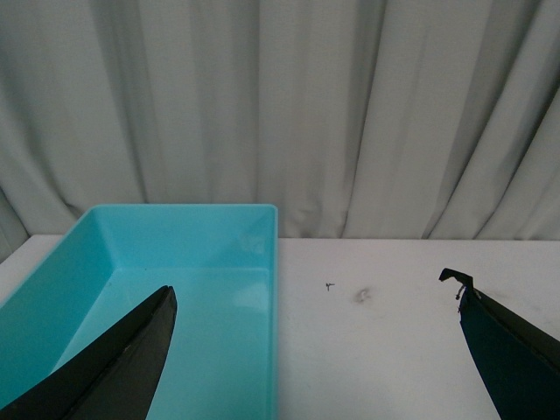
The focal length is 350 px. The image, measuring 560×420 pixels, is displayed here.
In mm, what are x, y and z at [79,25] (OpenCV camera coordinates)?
(-214, -202, 369)

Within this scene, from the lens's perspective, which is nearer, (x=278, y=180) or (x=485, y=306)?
(x=485, y=306)

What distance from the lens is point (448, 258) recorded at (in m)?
0.533

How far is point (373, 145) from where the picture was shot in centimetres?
45.8

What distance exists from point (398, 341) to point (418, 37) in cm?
34.1

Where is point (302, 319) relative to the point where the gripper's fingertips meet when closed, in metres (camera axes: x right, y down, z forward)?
(0.019, 0.106, 0.324)

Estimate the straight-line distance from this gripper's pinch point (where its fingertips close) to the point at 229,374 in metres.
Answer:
0.299

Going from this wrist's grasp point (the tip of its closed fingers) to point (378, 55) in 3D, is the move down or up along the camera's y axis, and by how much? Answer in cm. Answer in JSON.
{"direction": "up", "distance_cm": 20.2}

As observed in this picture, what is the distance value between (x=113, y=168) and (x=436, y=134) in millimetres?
432

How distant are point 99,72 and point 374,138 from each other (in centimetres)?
34.0

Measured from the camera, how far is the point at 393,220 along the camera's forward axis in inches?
21.38

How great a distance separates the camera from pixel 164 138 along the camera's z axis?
45.5 cm

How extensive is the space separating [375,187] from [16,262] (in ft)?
1.758

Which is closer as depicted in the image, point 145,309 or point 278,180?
point 145,309

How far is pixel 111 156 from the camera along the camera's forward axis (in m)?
0.463

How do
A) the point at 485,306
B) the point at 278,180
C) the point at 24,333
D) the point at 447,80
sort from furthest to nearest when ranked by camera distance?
the point at 278,180
the point at 447,80
the point at 24,333
the point at 485,306

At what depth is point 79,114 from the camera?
42.9cm

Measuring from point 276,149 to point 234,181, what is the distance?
0.269 ft

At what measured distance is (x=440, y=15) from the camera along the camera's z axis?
1.197 ft

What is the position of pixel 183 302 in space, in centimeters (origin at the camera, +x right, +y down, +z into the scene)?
(-12.2, 11.1, 44.2)

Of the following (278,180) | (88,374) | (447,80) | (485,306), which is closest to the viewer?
(88,374)

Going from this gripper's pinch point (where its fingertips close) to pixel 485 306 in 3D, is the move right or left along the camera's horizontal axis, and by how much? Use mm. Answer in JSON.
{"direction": "right", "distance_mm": 44}

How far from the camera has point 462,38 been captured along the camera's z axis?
37.9 centimetres

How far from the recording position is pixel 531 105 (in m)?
0.433

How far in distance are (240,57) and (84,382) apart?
0.404 meters

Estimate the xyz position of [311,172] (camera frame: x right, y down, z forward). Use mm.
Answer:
(45, -59, 487)

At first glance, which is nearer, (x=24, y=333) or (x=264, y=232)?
(x=24, y=333)
